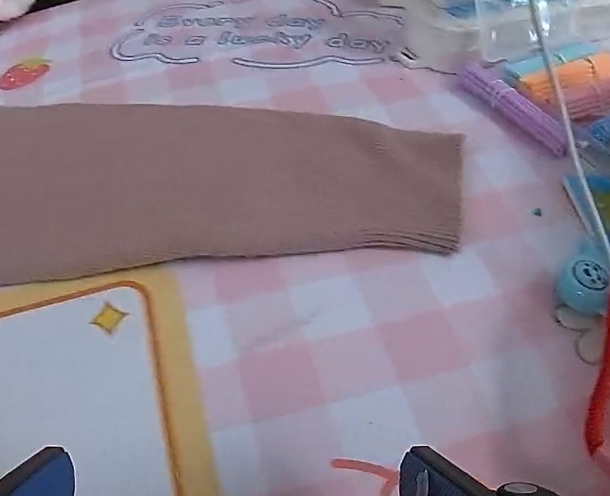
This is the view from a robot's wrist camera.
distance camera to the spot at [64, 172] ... 286 millimetres
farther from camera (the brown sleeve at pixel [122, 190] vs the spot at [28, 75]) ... the spot at [28, 75]
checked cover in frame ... Y
